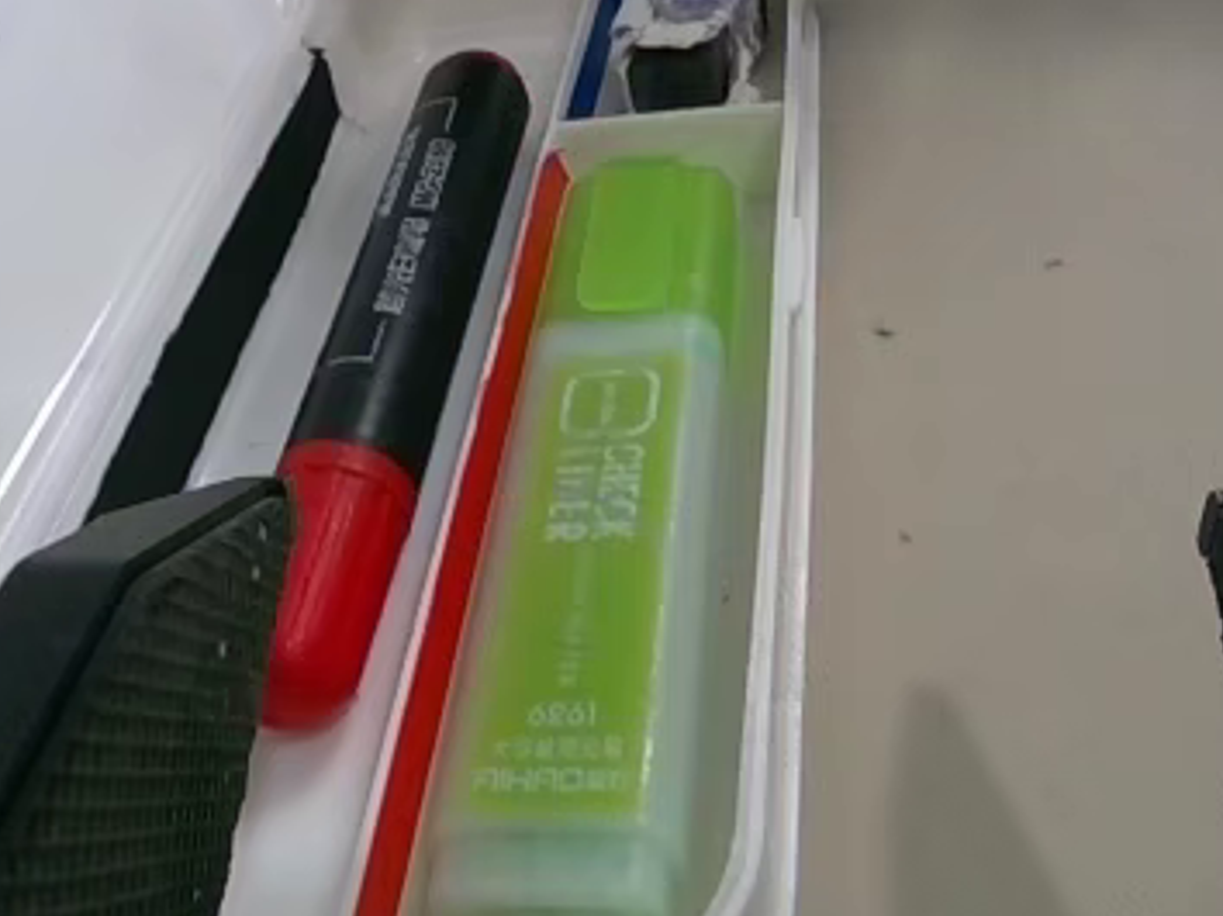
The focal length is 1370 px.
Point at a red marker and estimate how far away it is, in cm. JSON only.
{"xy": [361, 440], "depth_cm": 16.4}
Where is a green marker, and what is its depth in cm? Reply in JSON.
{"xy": [568, 786], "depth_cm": 12.8}
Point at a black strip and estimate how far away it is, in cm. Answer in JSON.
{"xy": [167, 430], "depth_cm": 18.2}
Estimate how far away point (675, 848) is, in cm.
12.6
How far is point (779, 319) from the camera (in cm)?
17.0
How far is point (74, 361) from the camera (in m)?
0.18
